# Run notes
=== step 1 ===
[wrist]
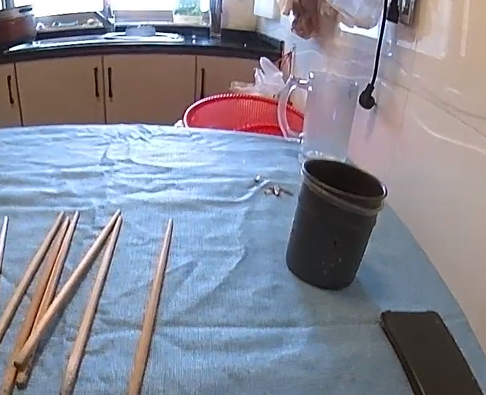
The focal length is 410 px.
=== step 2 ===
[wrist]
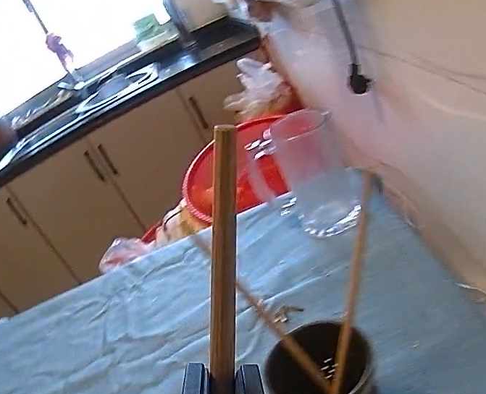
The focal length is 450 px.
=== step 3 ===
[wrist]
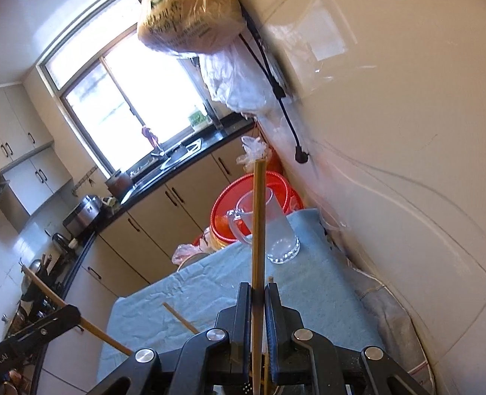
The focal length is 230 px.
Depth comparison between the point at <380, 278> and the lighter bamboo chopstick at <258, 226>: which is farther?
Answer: The point at <380, 278>.
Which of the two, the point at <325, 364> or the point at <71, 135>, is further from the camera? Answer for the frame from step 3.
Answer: The point at <71, 135>.
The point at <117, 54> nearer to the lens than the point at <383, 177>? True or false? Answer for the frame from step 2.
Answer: False.
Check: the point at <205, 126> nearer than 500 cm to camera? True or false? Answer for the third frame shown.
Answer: True.
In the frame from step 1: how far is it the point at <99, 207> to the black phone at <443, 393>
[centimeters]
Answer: Approximately 39.6 cm.
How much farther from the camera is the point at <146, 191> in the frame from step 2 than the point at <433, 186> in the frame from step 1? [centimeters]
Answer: 99.9 cm.
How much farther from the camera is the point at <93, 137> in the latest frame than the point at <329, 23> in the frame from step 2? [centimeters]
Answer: 104.2 cm.
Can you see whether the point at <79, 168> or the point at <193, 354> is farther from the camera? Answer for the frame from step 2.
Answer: The point at <79, 168>.
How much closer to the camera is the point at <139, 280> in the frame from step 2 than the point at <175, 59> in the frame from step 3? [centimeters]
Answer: 99.2 cm.
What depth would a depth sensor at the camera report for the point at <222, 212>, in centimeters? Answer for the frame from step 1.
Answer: Approximately 47.3 cm.
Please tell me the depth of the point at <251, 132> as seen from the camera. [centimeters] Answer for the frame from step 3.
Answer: Approximately 140.2 cm.
